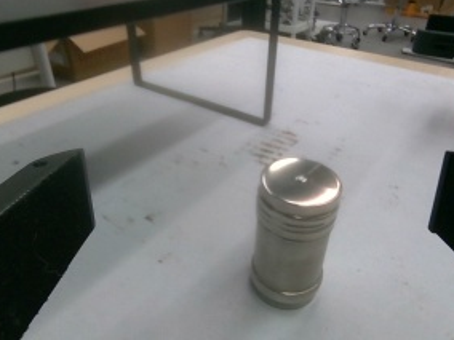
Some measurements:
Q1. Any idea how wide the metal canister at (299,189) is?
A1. The metal canister at (299,189): about 3.6 centimeters.

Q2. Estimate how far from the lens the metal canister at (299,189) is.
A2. About 16.8 centimeters.

